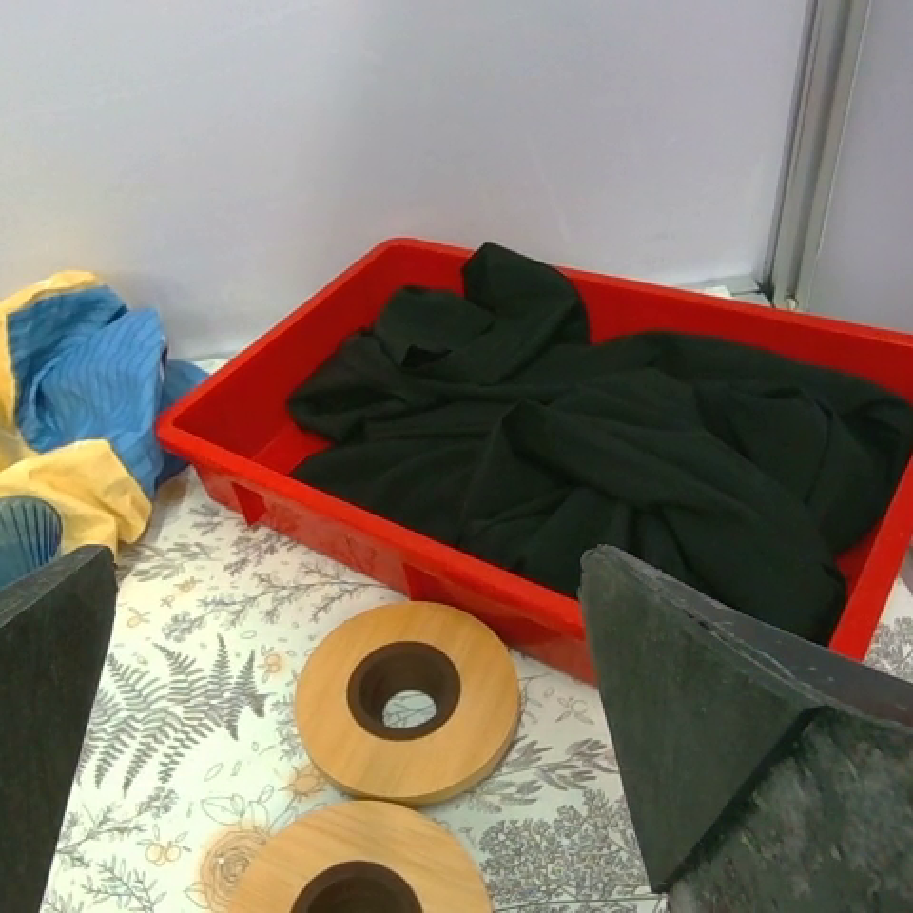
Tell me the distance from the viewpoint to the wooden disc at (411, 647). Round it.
46 cm.
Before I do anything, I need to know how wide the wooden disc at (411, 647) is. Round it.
12 cm.
